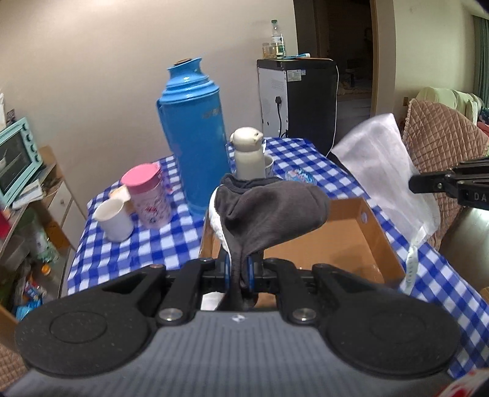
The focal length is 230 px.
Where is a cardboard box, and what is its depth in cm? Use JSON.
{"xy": [352, 242], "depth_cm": 42.9}
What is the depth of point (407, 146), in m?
0.81
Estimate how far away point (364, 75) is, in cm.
297.5
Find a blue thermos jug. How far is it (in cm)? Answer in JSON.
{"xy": [189, 105], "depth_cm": 39.9}
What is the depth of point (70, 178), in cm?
106.4
